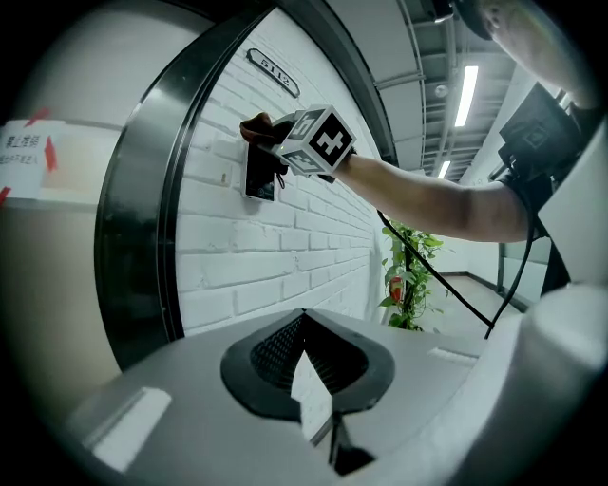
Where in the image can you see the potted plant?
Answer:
[409, 275]
